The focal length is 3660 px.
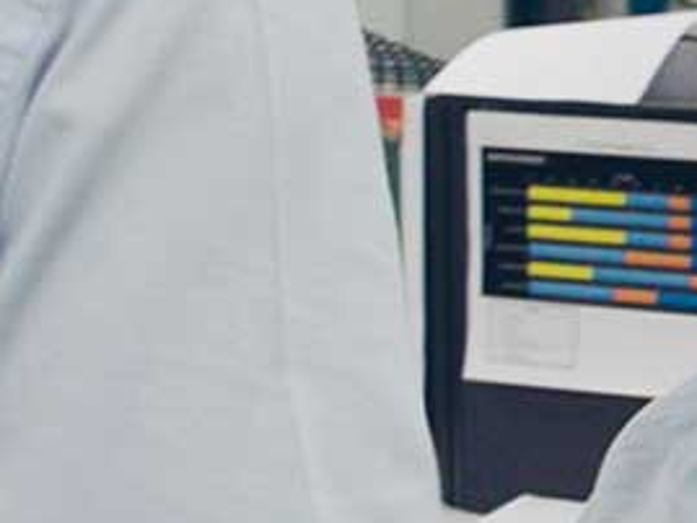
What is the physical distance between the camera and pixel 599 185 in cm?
271

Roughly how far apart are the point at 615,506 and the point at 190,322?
0.71m

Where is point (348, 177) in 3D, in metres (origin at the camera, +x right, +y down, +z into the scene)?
(0.00, -0.02, 0.96)

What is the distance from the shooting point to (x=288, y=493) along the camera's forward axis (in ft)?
3.01

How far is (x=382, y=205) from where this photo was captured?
3.22 ft

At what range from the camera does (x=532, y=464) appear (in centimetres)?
283

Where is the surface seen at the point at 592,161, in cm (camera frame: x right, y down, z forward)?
(18, -7, 270)

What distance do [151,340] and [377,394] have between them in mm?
66

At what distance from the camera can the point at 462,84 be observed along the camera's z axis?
9.13 feet

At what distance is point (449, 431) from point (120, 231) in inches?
77.0

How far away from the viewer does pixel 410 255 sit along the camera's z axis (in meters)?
2.90

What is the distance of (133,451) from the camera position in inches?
36.0

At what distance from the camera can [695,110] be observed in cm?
262

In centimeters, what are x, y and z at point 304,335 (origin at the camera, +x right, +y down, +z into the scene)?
(-1, 2, 93)

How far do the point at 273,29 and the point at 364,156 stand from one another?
0.05 meters

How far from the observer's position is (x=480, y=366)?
2828mm
